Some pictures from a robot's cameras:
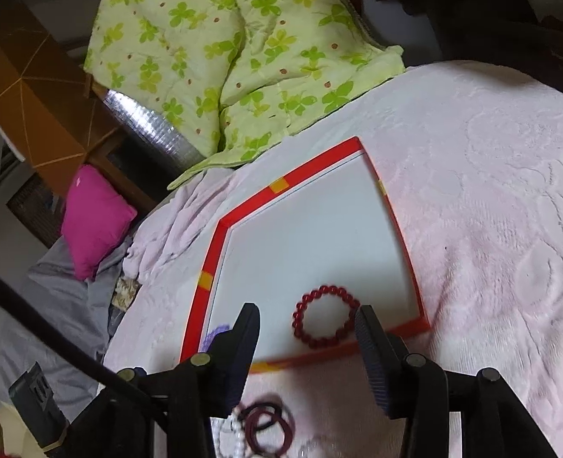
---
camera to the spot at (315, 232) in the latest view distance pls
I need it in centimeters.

About 29.8 cm.

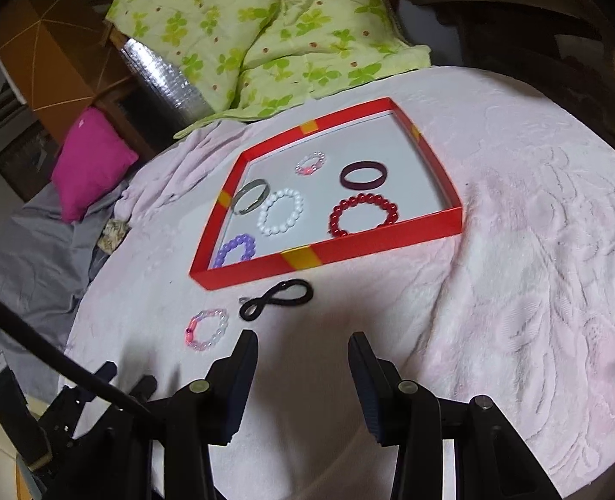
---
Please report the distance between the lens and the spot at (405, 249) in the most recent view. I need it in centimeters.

About 20.5 cm.

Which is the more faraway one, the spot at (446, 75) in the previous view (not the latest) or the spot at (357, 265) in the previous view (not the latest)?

The spot at (446, 75) in the previous view (not the latest).

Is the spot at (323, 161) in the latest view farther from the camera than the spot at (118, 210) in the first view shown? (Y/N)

N.

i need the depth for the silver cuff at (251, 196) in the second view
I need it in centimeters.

About 35.4 cm.

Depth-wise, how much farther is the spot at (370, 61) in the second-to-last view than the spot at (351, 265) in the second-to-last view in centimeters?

About 28.5 cm.

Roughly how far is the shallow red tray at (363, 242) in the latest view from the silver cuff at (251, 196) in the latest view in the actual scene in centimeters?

About 20.4 cm.

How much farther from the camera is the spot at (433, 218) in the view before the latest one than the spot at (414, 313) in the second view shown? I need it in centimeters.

4.4 cm.

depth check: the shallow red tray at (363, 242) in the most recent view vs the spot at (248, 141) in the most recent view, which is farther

The spot at (248, 141) in the most recent view.

